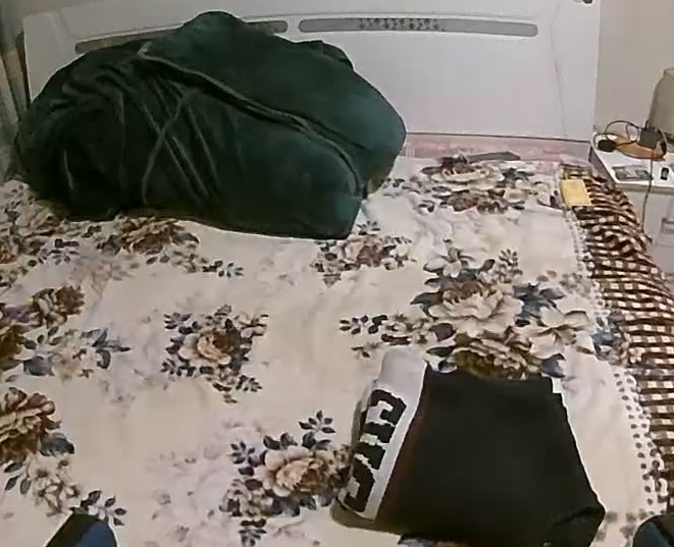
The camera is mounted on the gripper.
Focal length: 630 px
Any idea how far pixel x=176, y=297 is from pixel x=556, y=69? Answer in a sentence. The actual distance between pixel x=176, y=297 and pixel x=556, y=69 is close to 1.33 meters.
farther from camera: pixel x=381, y=102 than pixel x=644, y=113? no
Please tell me the depth of pixel x=174, y=76 as seen from the camera. Answer in a sentence. Looking through the camera, pixel x=174, y=76 is about 1.42 meters away.
